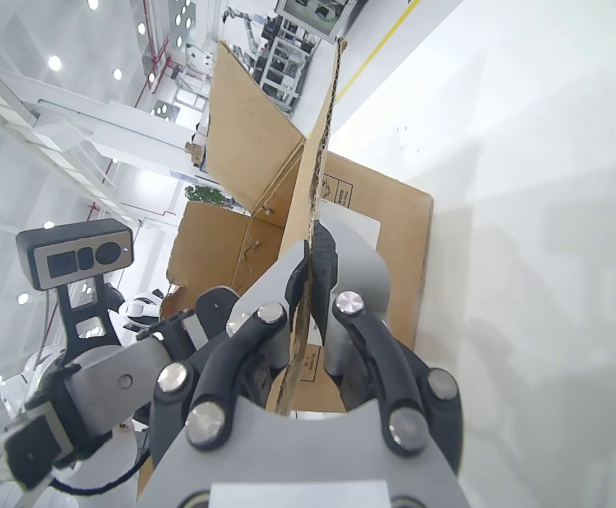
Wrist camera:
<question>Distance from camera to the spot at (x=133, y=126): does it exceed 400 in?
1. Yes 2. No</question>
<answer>2. No</answer>
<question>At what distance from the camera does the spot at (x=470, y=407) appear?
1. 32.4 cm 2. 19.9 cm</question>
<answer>2. 19.9 cm</answer>
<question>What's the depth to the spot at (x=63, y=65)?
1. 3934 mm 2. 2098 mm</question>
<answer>1. 3934 mm</answer>
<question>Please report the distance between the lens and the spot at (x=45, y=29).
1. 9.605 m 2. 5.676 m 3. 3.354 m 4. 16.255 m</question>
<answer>3. 3.354 m</answer>
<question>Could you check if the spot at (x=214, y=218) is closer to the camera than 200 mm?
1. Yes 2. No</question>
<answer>2. No</answer>
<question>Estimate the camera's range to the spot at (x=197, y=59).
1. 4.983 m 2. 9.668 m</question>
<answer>1. 4.983 m</answer>
